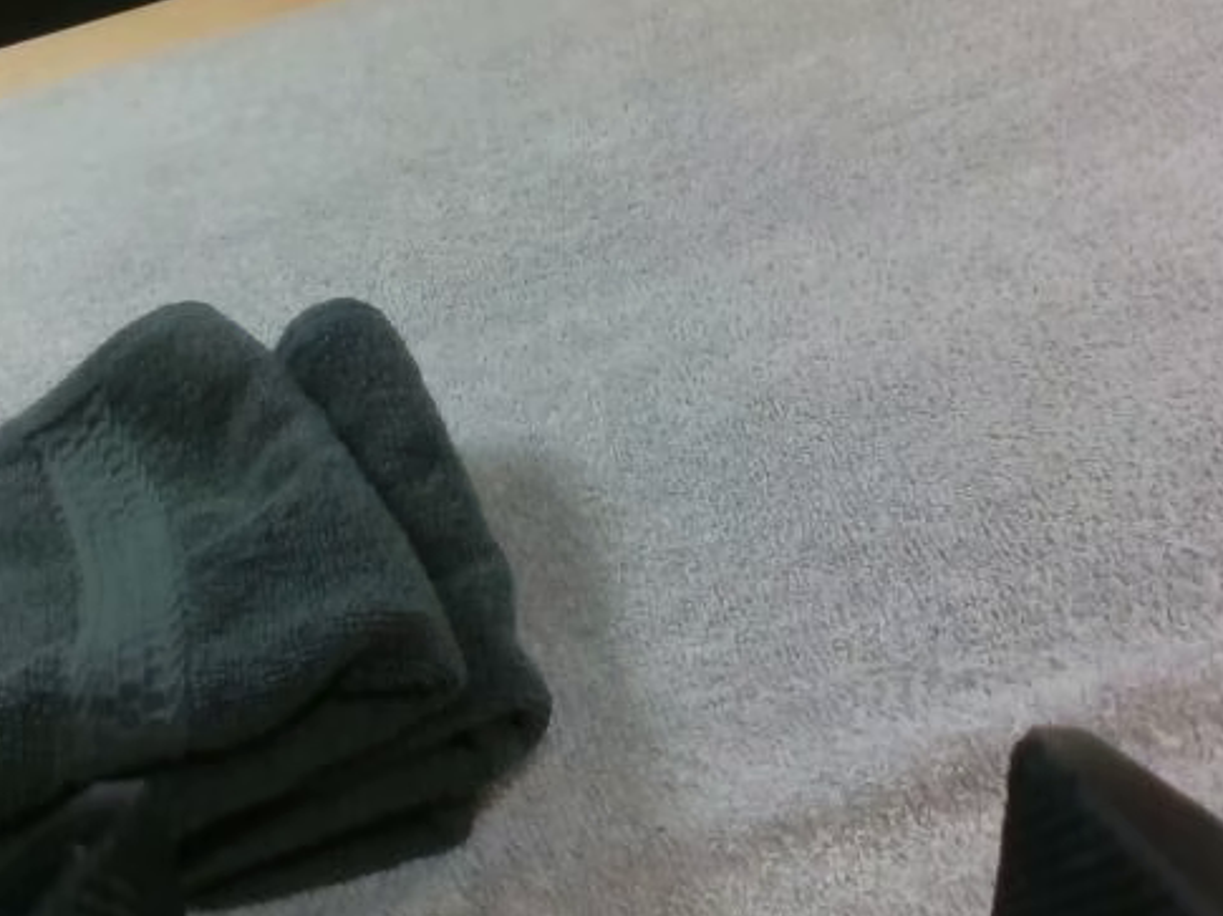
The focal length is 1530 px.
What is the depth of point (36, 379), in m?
0.49
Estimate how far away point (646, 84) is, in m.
0.54
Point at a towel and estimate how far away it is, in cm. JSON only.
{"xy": [218, 576], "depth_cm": 34.4}
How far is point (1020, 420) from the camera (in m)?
0.40
